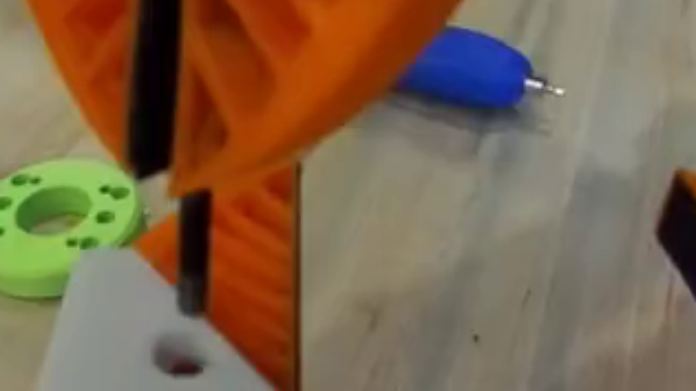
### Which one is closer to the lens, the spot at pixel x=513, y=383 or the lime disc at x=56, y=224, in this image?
the spot at pixel x=513, y=383

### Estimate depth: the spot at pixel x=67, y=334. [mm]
about 111 mm

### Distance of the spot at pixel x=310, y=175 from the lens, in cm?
about 45.7 cm

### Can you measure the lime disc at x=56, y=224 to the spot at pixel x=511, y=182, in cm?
about 24.9 cm

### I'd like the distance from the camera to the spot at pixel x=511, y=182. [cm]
about 45.6 cm

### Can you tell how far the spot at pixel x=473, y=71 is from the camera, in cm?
about 48.2 cm

